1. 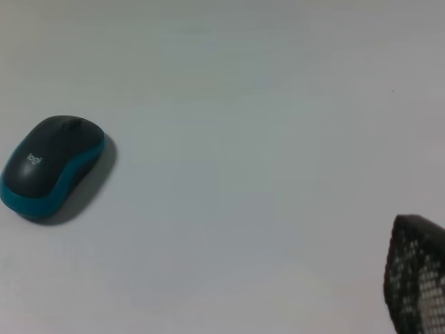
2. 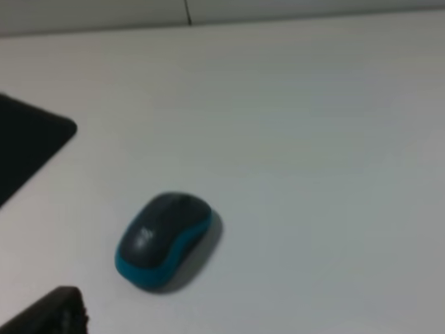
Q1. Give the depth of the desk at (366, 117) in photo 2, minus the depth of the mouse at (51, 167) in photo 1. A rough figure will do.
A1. 16cm.

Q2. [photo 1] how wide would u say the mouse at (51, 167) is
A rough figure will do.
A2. 5cm.

